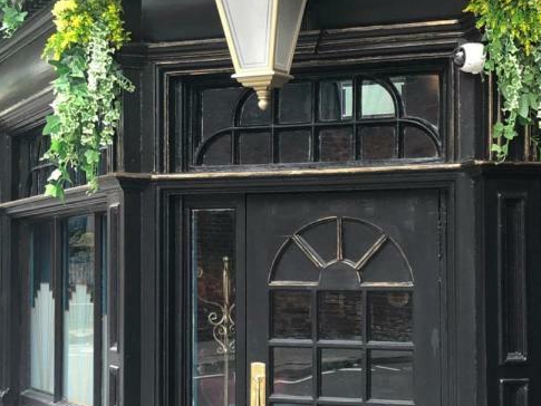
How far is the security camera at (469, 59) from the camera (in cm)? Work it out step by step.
Endpoints: (453, 59), (486, 59)
True size ≈ 14.9 cm
Size in pixels = 486 − 453 = 33 px
Focal length ≈ 940 px
Depth = focal length × true size ÷ size in pixels = 940 × 14.9 ÷ 33 = 424.4 cm
